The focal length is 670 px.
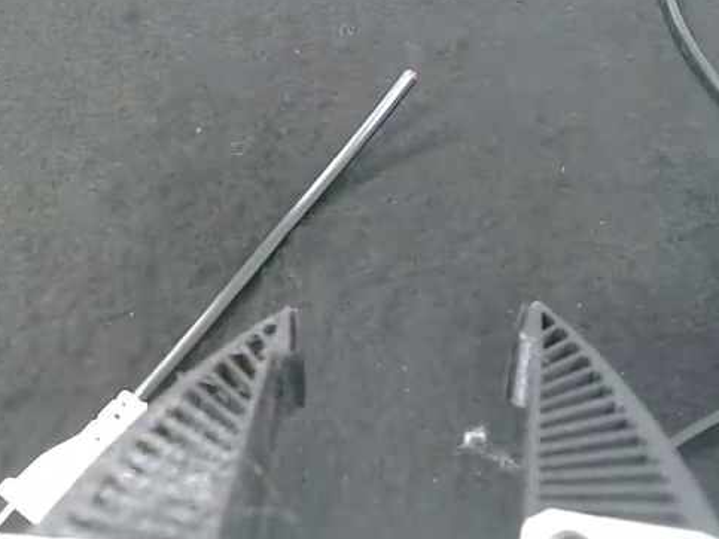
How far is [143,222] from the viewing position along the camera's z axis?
22.2 cm

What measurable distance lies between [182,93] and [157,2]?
0.05 metres

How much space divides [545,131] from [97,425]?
0.522 feet

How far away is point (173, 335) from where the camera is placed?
0.20m

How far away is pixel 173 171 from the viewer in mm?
229

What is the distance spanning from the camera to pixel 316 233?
0.21m

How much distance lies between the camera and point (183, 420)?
0.10 m

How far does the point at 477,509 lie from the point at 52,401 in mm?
123

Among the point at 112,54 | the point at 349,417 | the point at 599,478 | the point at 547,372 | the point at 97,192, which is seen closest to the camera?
the point at 599,478

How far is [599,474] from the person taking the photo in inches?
3.58

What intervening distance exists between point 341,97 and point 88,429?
131 mm

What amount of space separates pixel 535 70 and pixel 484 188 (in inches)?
1.94

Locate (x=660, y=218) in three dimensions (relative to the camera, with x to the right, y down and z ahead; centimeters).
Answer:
(8.7, -1.5, 19.4)

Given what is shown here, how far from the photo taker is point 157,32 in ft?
0.86

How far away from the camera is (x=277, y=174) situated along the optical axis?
221mm

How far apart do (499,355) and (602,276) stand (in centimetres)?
3.7

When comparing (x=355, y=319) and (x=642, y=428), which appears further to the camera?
(x=355, y=319)

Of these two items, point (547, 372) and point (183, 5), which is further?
point (183, 5)

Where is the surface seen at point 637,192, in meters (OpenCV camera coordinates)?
(0.082, -0.023, 0.199)

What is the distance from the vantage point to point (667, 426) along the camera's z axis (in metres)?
0.17

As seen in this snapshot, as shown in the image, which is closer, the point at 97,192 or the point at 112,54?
the point at 97,192

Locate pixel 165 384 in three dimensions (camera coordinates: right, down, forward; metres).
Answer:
(-0.055, 0.033, 0.195)

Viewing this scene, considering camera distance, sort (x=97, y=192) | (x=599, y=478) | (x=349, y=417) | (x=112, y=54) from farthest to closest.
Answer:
1. (x=112, y=54)
2. (x=97, y=192)
3. (x=349, y=417)
4. (x=599, y=478)
